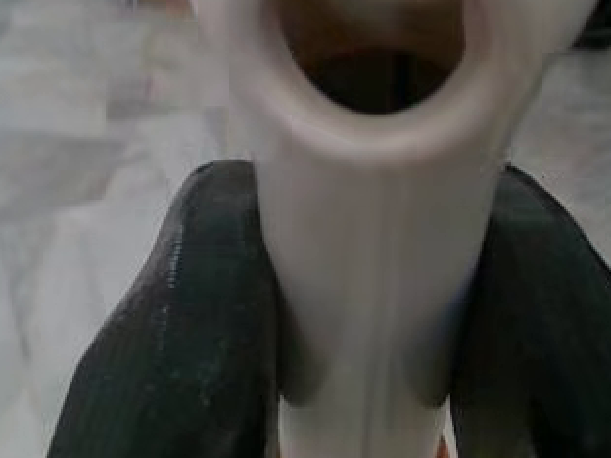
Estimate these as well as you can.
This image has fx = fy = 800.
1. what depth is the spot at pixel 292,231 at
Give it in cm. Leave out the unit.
7.0
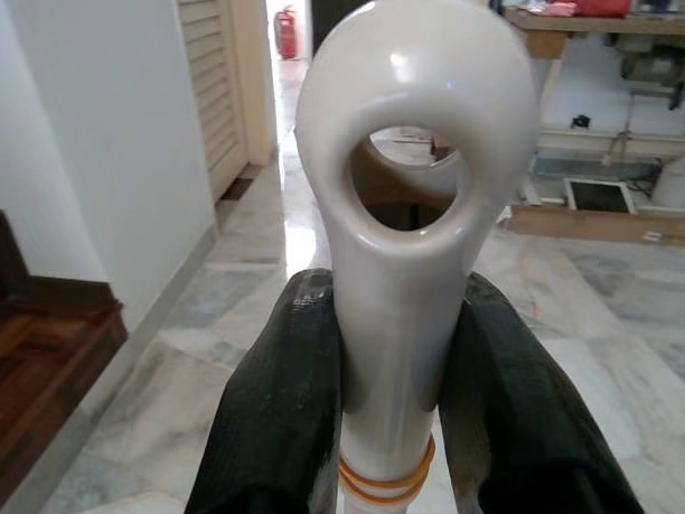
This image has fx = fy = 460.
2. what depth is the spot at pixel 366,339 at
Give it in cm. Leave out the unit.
7.2
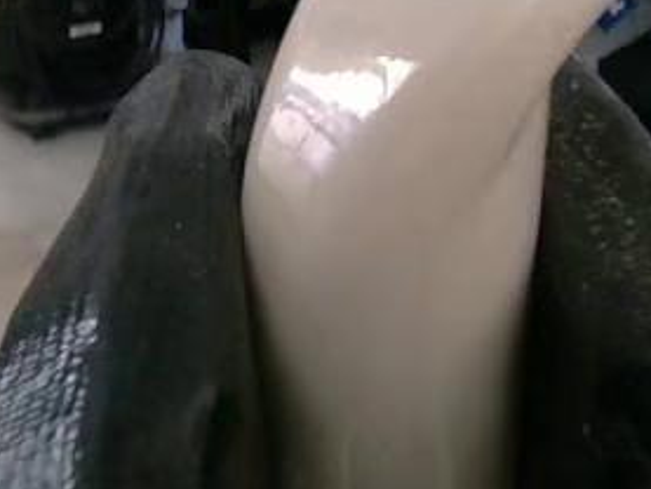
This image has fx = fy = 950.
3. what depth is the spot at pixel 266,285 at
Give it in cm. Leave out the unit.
6.5
